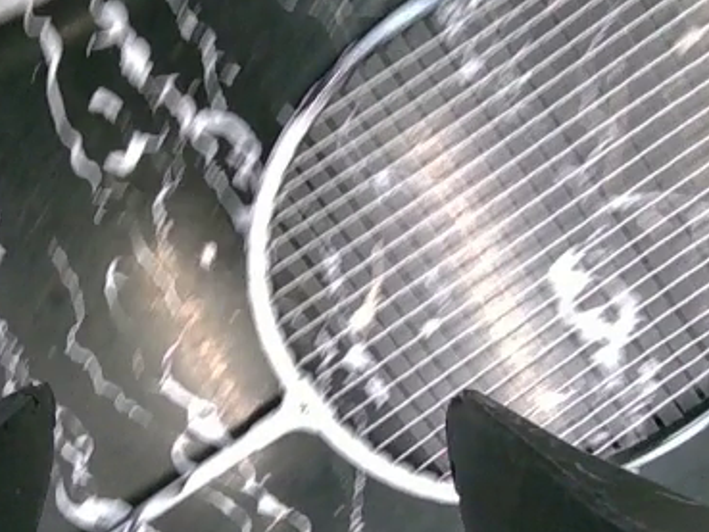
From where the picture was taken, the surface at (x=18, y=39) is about 267 mm away.
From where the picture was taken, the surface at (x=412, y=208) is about 289 mm away.
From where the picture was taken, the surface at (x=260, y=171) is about 282 mm away.
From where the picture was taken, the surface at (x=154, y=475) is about 301 mm away.
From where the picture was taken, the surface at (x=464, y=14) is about 278 mm away.
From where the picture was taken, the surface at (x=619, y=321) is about 302 mm away.
